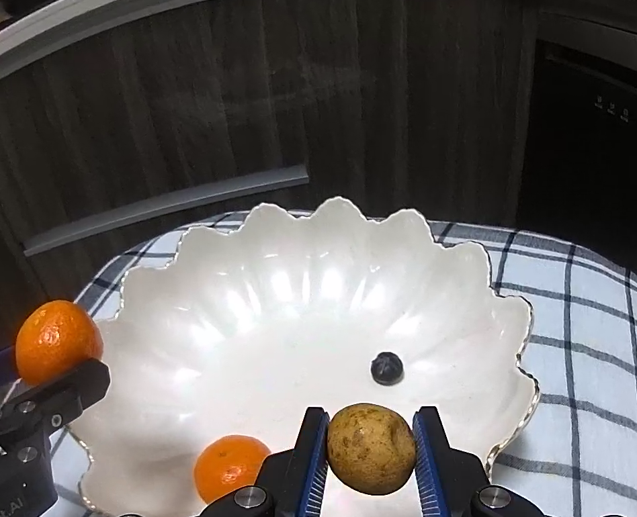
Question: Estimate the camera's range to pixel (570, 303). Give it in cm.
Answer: Roughly 29.9 cm.

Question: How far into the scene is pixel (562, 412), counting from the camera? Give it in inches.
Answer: Roughly 8.8 in.

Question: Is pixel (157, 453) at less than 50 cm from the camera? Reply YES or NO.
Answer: YES.

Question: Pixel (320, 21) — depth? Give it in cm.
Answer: Roughly 56.8 cm.

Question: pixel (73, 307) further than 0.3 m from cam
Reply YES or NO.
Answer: NO.

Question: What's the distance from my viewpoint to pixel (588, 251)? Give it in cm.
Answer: Roughly 35.3 cm.

